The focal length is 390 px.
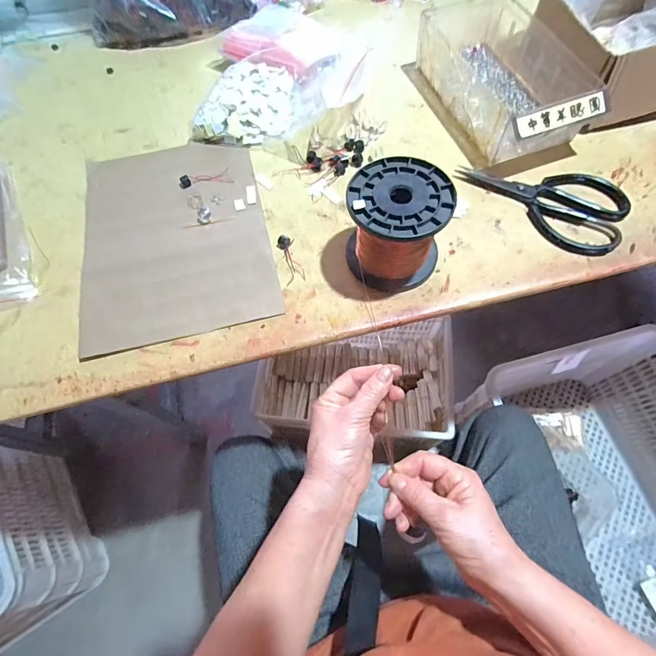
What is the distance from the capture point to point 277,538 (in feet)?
1.007

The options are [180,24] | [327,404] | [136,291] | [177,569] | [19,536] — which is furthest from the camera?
[177,569]

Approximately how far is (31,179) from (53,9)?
0.373 metres

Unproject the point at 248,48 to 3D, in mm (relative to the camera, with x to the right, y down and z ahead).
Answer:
(-111, -388, 545)

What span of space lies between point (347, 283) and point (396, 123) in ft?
0.818

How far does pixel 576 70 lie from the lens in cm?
46.0

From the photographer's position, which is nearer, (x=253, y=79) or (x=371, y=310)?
(x=371, y=310)

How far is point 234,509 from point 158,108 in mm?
568

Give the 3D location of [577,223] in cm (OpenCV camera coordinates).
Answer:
(27.8, -11.6, 43.7)

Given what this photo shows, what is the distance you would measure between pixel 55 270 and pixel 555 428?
111.5 cm

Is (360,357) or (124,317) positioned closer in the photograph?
(124,317)

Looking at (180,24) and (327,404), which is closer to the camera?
(327,404)

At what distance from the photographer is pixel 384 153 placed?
48.9 cm

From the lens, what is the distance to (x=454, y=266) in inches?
16.40

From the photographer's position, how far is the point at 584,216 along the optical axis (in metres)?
0.435

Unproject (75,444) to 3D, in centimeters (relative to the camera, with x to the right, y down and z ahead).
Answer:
(-67.8, 31.2, 105.2)

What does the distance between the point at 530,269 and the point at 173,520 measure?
1040 millimetres

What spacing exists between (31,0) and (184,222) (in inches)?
21.54

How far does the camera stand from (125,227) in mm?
452

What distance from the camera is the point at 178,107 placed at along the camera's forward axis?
0.551m

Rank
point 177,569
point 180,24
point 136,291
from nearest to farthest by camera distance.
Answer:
point 136,291, point 180,24, point 177,569

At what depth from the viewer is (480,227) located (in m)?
0.441

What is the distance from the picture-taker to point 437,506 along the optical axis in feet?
1.059
